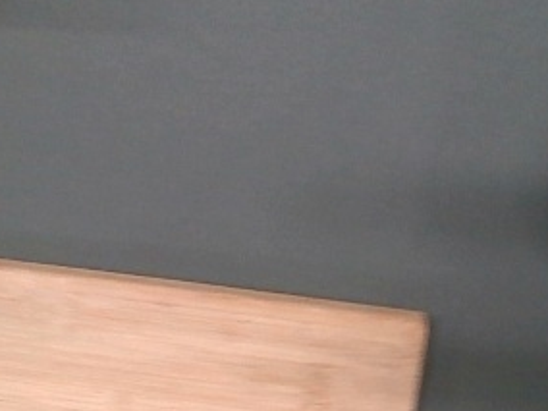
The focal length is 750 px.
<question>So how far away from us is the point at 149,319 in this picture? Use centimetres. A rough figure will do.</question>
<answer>45cm</answer>
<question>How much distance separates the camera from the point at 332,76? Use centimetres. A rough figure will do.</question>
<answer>41cm</answer>
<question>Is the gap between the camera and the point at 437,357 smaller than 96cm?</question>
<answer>yes</answer>
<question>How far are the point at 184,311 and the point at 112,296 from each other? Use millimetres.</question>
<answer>44mm</answer>
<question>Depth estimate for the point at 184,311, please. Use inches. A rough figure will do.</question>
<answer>17in</answer>
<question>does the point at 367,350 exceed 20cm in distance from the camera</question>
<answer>yes</answer>
